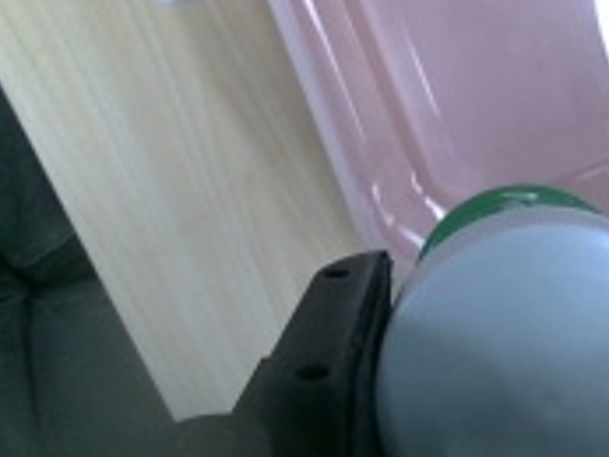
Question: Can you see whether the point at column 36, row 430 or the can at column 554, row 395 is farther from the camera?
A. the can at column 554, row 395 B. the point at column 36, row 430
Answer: B

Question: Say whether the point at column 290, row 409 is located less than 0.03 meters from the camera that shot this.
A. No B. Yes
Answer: A

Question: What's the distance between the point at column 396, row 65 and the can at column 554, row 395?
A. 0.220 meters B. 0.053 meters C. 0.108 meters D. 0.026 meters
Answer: A

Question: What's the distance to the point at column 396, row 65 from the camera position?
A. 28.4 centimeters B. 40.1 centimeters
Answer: A

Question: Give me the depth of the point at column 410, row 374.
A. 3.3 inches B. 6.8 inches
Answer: A

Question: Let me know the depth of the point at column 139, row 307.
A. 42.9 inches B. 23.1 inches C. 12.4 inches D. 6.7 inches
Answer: C

